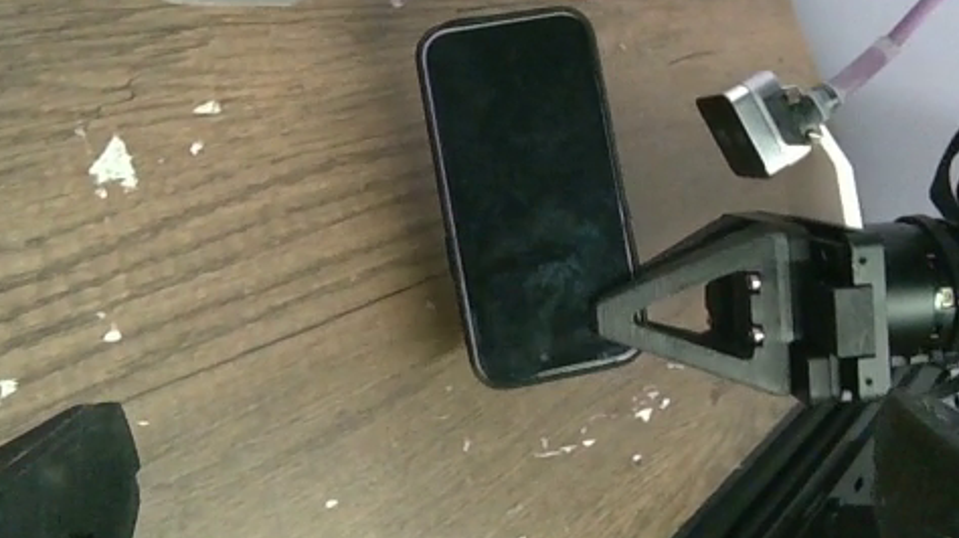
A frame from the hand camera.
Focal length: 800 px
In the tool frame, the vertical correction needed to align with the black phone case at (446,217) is 3.2 inches down.
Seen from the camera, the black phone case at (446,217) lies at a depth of 12.4 inches.
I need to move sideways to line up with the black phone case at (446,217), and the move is 0.8 inches left.
